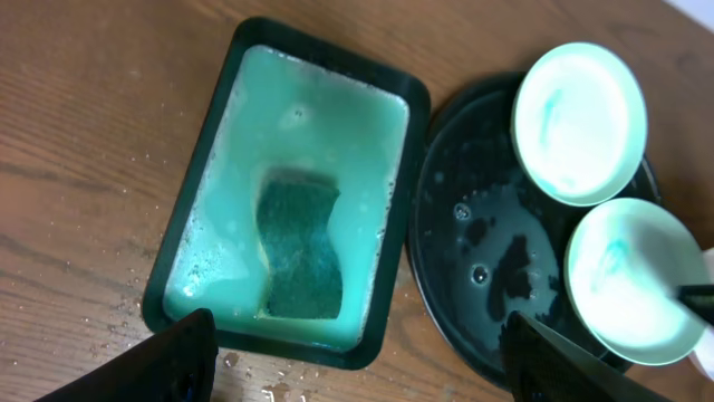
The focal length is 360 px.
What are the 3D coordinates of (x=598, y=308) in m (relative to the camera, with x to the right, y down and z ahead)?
(0.277, 0.124, 0.415)

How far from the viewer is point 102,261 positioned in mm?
284

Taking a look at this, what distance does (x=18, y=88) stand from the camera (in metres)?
0.282

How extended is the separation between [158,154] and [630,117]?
51.9 cm

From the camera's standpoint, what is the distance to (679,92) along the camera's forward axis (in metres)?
0.524

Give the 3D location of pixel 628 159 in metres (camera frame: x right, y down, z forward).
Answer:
(0.327, -0.052, 0.435)

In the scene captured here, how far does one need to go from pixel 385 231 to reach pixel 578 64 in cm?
30.7

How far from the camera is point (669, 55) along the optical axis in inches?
20.79

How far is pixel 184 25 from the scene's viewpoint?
1.069 feet

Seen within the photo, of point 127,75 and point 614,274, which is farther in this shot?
point 614,274

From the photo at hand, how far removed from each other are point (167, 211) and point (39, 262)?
9.6 centimetres

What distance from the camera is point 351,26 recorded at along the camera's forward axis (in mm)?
377

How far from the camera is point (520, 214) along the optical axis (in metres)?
0.405

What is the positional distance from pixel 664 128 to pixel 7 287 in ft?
2.451

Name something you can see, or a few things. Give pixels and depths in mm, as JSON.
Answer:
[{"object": "teal tray", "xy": [324, 60], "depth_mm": 342}, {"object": "dark sponge", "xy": [299, 248], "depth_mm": 308}]

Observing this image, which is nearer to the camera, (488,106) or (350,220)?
(350,220)

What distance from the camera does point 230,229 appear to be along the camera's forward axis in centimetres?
30.9

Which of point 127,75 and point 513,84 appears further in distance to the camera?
point 513,84
